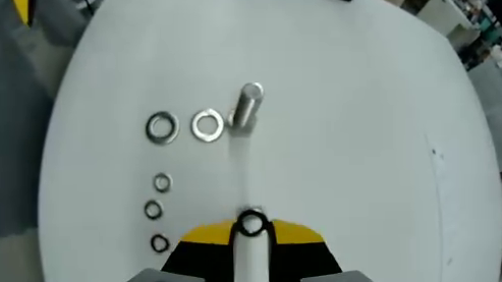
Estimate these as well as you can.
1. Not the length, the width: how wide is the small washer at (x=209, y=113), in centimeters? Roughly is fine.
I'd put it at 3 cm.
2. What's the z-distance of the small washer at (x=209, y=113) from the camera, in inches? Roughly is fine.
Approximately 9 in.
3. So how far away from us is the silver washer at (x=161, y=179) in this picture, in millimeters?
192 mm, roughly.
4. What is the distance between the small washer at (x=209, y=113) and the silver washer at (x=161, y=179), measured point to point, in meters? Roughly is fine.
Approximately 0.09 m.
